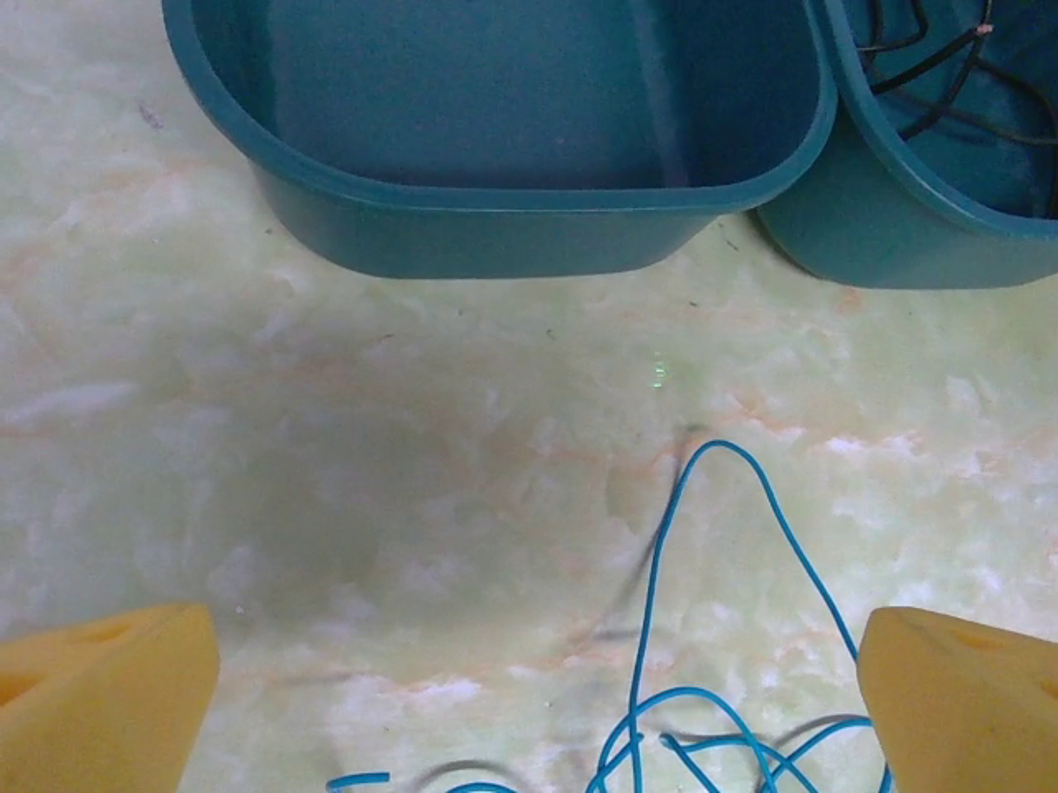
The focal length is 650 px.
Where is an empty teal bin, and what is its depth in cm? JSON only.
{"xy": [496, 232], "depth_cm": 15.6}
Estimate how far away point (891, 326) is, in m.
0.24
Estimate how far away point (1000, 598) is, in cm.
22.1
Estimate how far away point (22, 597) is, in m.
0.15
